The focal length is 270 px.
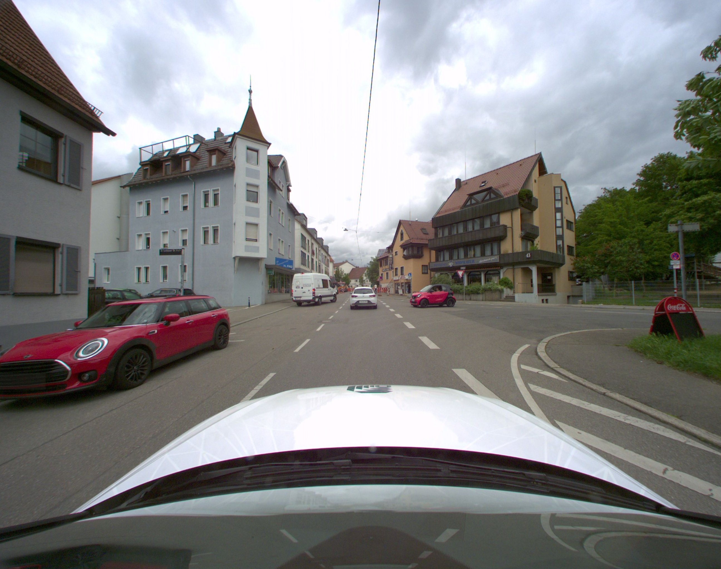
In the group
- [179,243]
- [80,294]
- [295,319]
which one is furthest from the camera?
[179,243]

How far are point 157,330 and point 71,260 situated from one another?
571 centimetres

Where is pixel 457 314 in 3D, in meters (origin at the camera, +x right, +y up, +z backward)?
(4.58, -1.54, -13.36)

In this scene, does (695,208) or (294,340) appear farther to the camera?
(695,208)

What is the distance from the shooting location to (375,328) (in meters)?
9.35

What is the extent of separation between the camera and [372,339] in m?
7.60

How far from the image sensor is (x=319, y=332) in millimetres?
8944

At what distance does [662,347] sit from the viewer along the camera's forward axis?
16.5ft

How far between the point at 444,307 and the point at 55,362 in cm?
1641

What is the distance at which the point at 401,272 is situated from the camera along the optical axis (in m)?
42.9

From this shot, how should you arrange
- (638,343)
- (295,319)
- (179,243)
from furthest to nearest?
(179,243) > (295,319) > (638,343)

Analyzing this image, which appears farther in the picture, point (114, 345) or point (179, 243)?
point (179, 243)

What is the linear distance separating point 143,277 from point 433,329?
27645mm

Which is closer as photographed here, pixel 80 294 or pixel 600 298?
pixel 80 294

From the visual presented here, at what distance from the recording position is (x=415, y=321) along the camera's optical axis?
10.8 meters

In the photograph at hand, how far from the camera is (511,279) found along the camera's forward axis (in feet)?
85.7

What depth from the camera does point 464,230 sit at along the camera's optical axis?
30081 millimetres

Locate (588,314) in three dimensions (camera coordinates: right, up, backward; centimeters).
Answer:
(986, -136, -1194)

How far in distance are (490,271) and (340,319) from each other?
2495cm

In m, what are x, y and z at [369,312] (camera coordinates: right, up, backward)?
(0.21, -1.64, -15.01)

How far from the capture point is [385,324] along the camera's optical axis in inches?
421

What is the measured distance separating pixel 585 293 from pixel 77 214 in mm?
26290

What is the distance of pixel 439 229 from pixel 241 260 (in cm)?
2301
